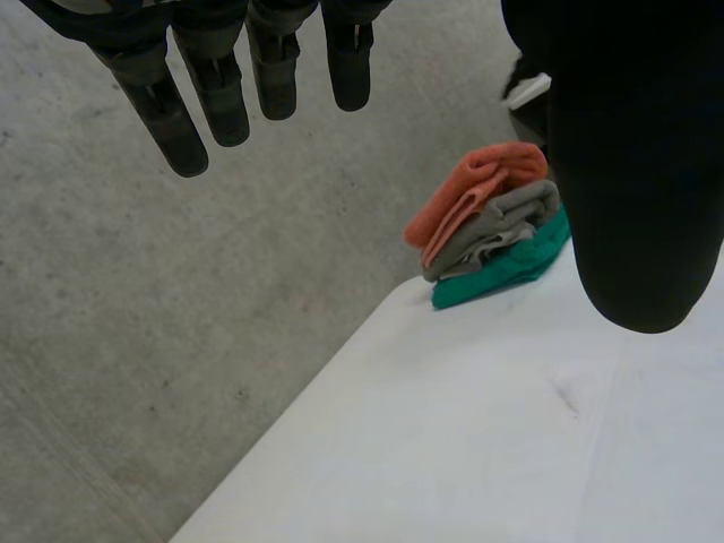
Operator: ok so the surface at column 197, row 511 and the surface at column 387, row 236, which one is further away from the camera in this shot
Robot: the surface at column 387, row 236
Operator: ok so the surface at column 82, row 389 and the surface at column 146, row 236, which one is further away from the camera in this shot
Robot: the surface at column 146, row 236
Operator: ok so the surface at column 155, row 148 and the surface at column 671, row 348, which one is further away from the camera in this shot
Robot: the surface at column 155, row 148
Operator: Looking at this photo, what's the depth of the surface at column 391, row 127?
Robot: around 1157 mm
